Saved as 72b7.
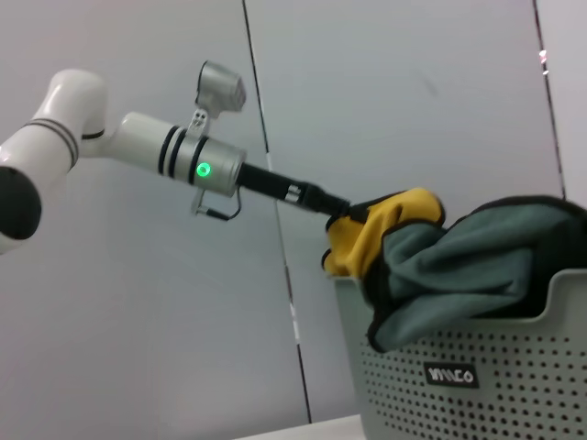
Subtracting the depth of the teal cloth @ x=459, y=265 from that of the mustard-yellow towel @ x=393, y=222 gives 4 inches.
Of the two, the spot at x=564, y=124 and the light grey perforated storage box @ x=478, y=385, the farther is the spot at x=564, y=124.
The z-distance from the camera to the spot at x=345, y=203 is 24 inches.
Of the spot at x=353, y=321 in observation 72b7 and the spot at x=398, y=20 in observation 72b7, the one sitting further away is the spot at x=398, y=20 in observation 72b7.
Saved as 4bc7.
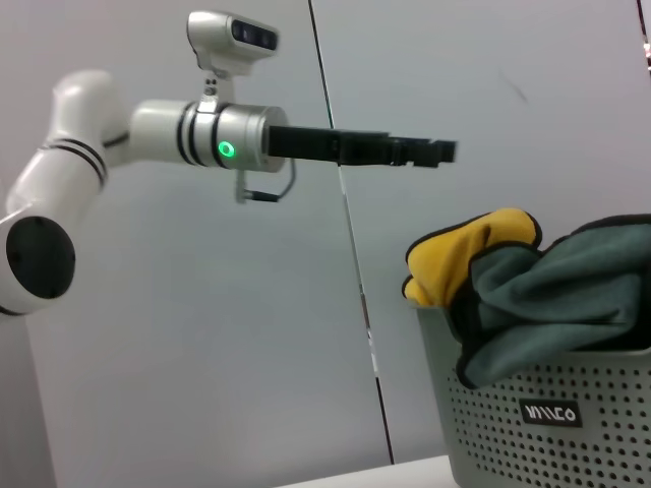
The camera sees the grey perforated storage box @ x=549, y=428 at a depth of 20 inches.
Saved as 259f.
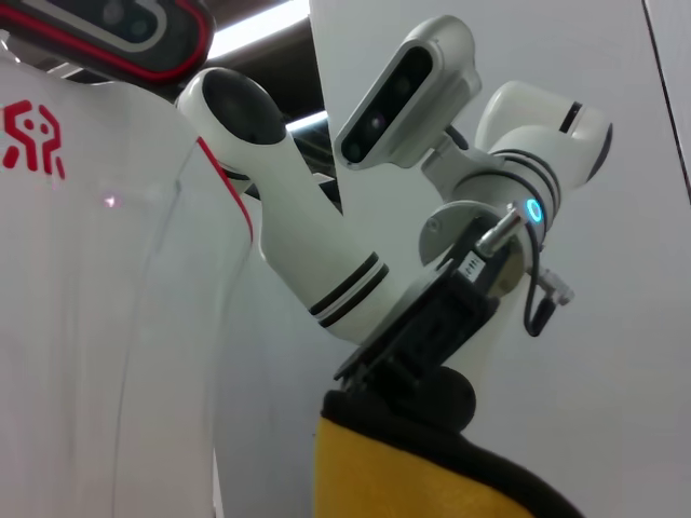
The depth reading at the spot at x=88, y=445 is 10 inches.
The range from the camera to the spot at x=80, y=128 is 11 inches.
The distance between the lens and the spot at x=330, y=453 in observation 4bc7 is 30 inches.
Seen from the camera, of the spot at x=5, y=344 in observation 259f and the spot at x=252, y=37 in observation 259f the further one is the spot at x=252, y=37 in observation 259f.
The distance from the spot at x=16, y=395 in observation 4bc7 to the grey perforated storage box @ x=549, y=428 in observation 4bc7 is 24 inches.
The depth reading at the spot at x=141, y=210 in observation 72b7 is 29 inches.
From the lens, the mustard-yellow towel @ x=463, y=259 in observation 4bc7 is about 22 inches away.
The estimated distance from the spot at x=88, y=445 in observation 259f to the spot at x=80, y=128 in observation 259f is 5 inches.
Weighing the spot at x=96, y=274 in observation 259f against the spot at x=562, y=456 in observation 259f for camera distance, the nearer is the spot at x=96, y=274 in observation 259f.
